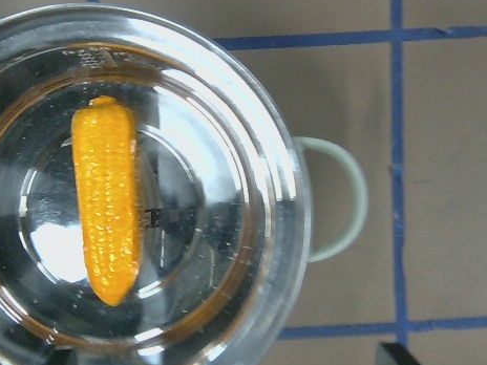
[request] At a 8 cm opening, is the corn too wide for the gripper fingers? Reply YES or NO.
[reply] NO
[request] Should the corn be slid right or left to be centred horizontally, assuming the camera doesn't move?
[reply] right
